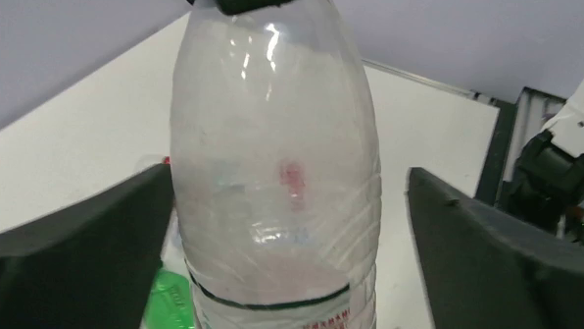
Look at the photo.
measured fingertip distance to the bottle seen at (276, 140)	1.9 inches
